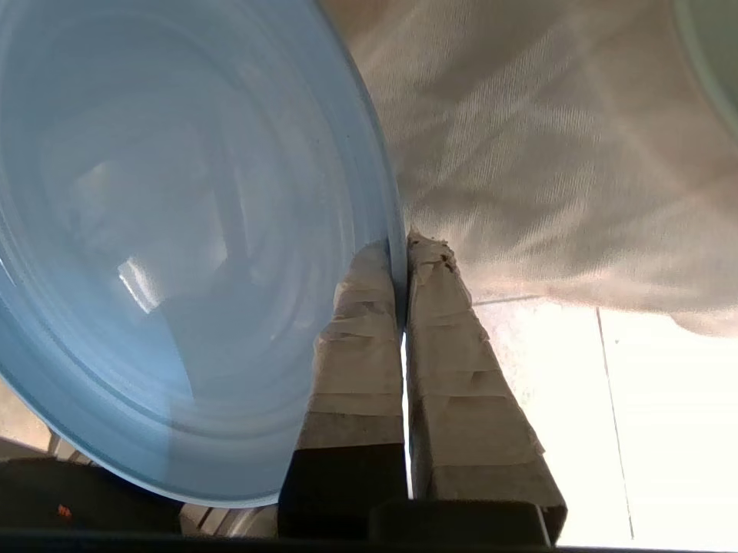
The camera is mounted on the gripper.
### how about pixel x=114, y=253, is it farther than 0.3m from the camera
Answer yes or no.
no

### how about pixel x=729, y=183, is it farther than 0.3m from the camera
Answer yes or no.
no

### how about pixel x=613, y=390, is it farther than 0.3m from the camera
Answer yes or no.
yes

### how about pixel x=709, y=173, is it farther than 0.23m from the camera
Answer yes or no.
no

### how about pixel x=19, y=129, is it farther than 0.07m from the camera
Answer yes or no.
yes

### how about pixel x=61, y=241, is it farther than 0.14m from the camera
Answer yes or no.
yes

